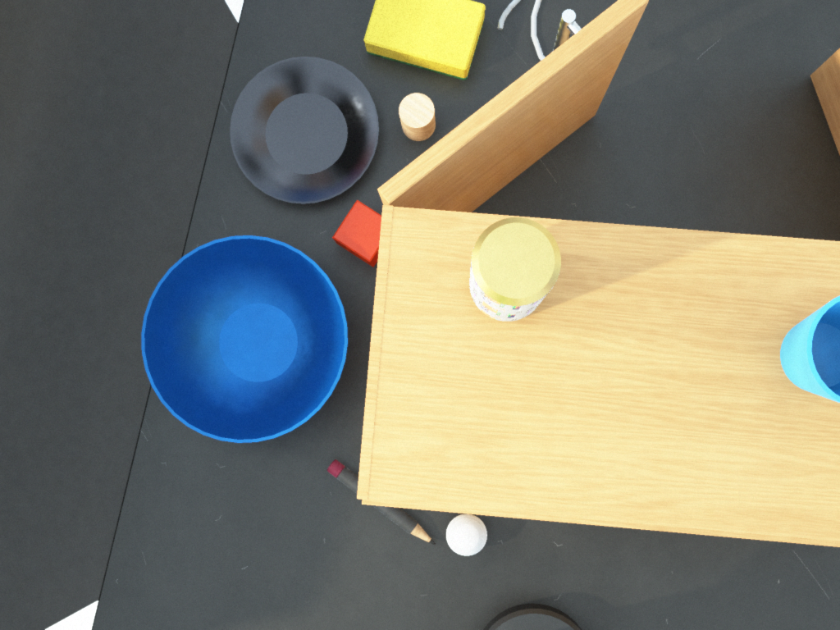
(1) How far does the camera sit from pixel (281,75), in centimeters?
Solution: 111.8 centimeters.
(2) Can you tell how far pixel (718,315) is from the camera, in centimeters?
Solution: 77.5 centimeters.
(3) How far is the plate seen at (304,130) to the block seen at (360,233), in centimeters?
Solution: 13.5 centimeters.
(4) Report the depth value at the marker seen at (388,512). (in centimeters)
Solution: 108.0 centimeters.
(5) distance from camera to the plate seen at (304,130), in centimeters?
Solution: 112.4 centimeters.
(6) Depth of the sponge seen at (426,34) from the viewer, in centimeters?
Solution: 109.2 centimeters.
